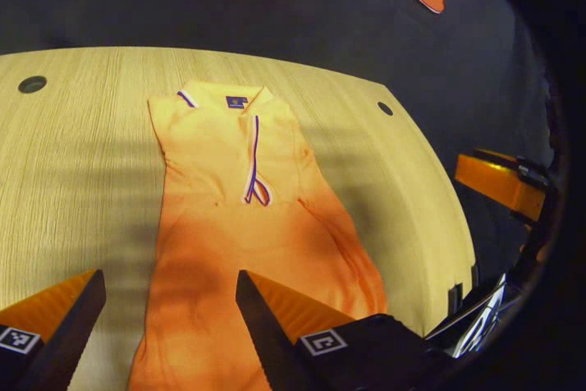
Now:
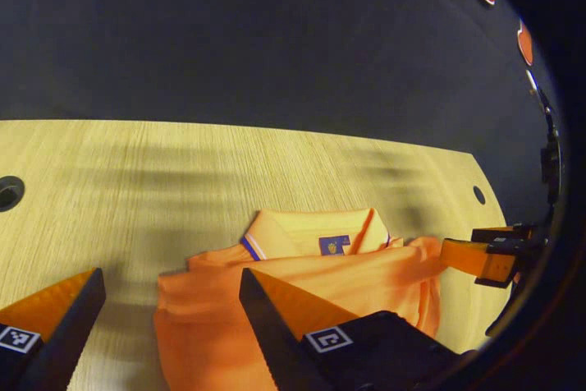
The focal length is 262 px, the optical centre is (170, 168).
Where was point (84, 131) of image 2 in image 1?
[79, 54]
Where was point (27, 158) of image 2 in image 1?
[44, 69]
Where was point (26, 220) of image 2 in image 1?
[51, 96]
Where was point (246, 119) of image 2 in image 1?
[183, 44]
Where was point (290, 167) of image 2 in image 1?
[210, 68]
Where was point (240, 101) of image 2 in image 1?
[178, 32]
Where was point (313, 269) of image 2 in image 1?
[222, 109]
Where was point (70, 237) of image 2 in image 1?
[81, 100]
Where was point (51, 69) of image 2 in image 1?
[62, 15]
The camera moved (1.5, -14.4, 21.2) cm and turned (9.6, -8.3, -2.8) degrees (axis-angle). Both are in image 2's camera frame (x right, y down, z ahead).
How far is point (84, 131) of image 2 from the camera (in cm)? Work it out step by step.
In image 1: (79, 54)
Lens distortion: too large to triangulate
Depth ≈ 35.8 cm
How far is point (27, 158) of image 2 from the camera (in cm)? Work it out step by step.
In image 1: (44, 69)
Lens distortion: too large to triangulate
Depth ≈ 31.8 cm
